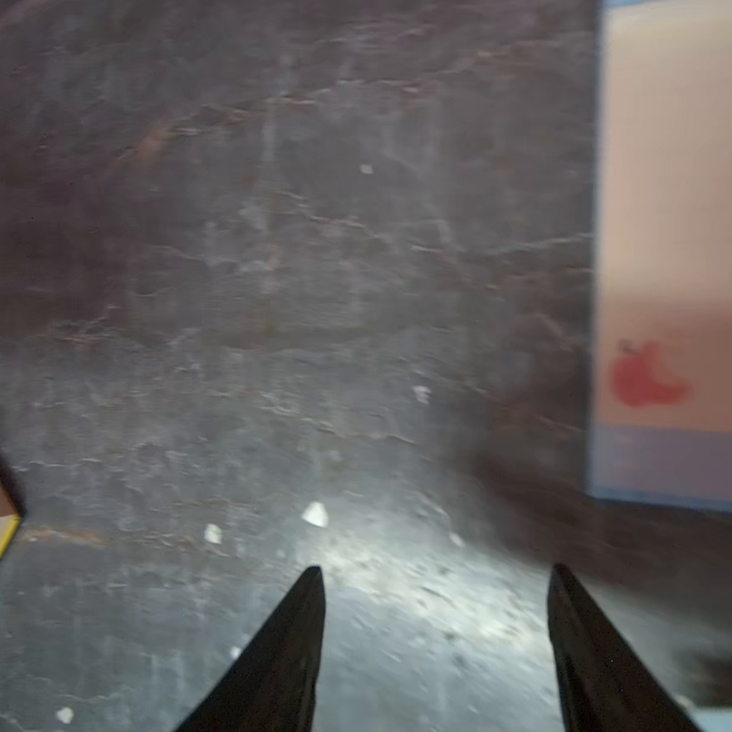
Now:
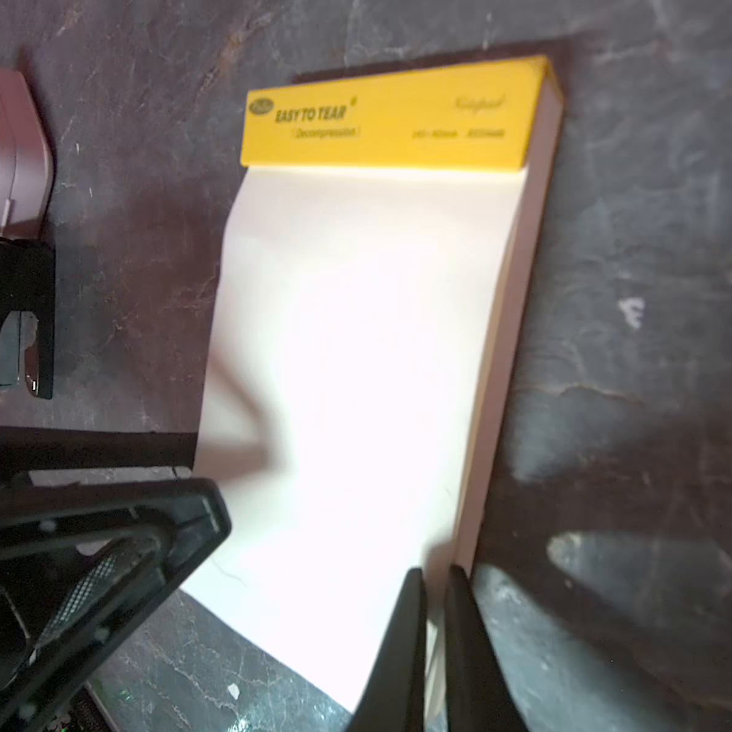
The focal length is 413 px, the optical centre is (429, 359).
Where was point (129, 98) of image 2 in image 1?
[26, 135]
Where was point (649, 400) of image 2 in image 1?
[427, 446]
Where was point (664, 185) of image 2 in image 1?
[441, 326]
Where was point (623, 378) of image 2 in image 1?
[415, 432]
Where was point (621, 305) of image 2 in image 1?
[416, 389]
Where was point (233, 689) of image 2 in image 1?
[63, 715]
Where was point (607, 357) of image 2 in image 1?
[407, 419]
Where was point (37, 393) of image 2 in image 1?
out of view
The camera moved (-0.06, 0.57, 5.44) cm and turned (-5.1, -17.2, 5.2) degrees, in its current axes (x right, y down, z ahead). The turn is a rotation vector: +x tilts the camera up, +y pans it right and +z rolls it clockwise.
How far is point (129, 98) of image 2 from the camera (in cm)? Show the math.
Match in image 1: (26, 135)
Lens distortion: small, but non-square pixels can throw off triangulation
Estimated depth ≈ 19.8 cm
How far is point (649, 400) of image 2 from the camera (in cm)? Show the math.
Match in image 1: (427, 446)
Lens distortion: small
Without the rotation = (427, 446) rotated by (5.1, 17.2, -5.2) degrees = (560, 405)
Disparity in x = 560 - 649 = -89 px
Pixels from centre = 560 - 429 = 131 px
Depth = (focal length × move right - pixels from centre × move ahead) / disparity = (413 × (-0.06) - 131 × 5.44) / (-89) = (-24.78 - 712.64) / (-89) = -737.42 / (-89) = 8.3 cm
